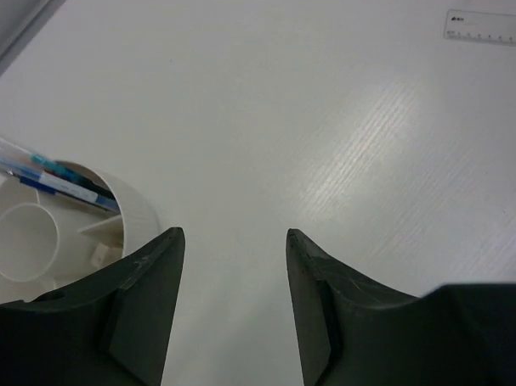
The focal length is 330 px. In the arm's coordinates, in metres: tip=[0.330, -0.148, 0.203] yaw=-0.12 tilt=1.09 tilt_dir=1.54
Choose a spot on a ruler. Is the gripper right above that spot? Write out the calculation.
Ruler: at (471, 26)
Spot straight below the gripper: (275, 251)
Offset right in the image: about 0.215 m
Offset up in the image: about 0.231 m
Image right, in the arm's axes = (cos(yaw), sin(yaw)) = (cos(-0.12), sin(-0.12)) = (0.993, -0.120)
Image up, in the arm's axes = (-sin(yaw), cos(yaw)) = (0.120, 0.993)
Move = offset right * image right + offset up * image up = 0.215 * (0.993, -0.120) + 0.231 * (0.120, 0.993) = (0.241, 0.204) m
Goal = tip + move = (0.330, -0.148) + (0.241, 0.204) = (0.571, 0.056) m
Distance to move = sqrt(0.241^2 + 0.204^2) = 0.316 m
Lined up (within 0.02 m)? 0.316 >= 0.02, so no
